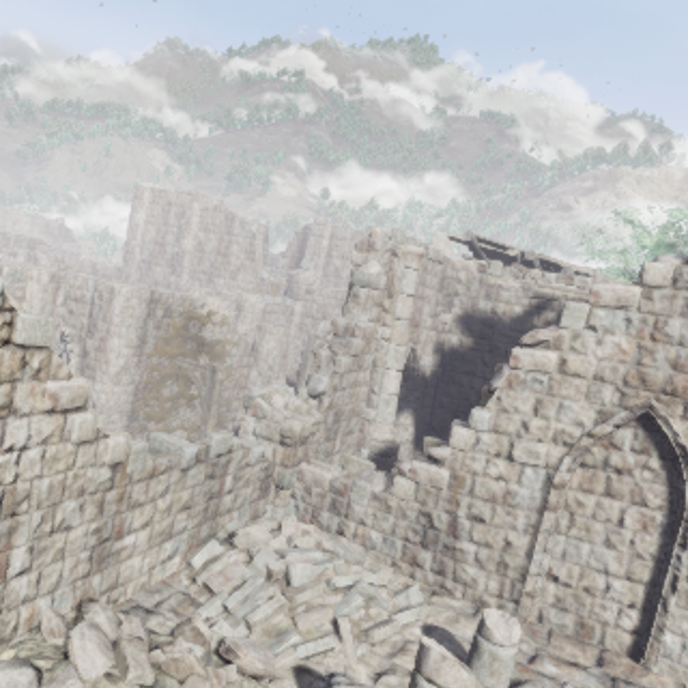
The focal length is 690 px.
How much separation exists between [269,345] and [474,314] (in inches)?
429

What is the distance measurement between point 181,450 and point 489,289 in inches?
572

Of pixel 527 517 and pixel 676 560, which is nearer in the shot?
pixel 676 560

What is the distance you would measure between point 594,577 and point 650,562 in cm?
91

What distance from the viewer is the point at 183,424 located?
2631 cm

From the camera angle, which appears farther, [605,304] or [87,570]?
[605,304]

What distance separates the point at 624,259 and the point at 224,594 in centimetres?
2702

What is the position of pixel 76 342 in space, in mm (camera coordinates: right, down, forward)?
(-9555, -38, 23218)

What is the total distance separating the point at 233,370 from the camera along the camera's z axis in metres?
28.7

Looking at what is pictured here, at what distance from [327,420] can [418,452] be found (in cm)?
805

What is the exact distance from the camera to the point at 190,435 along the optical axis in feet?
86.7

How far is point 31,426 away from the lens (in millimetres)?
7796

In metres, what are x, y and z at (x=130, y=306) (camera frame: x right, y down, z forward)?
(-7.23, -1.26, 22.13)

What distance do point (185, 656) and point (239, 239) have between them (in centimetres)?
3821

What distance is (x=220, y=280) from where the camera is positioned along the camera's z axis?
148 ft

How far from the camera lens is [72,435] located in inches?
335

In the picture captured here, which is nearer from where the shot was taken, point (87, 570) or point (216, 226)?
point (87, 570)

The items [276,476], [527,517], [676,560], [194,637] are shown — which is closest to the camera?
[194,637]

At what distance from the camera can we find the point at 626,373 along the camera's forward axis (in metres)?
12.4

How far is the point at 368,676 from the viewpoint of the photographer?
1006 cm

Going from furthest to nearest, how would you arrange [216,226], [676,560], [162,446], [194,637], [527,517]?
[216,226]
[527,517]
[676,560]
[162,446]
[194,637]

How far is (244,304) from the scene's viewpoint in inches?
1462

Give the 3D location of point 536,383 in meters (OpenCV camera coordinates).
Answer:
(3.27, 0.68, 12.88)
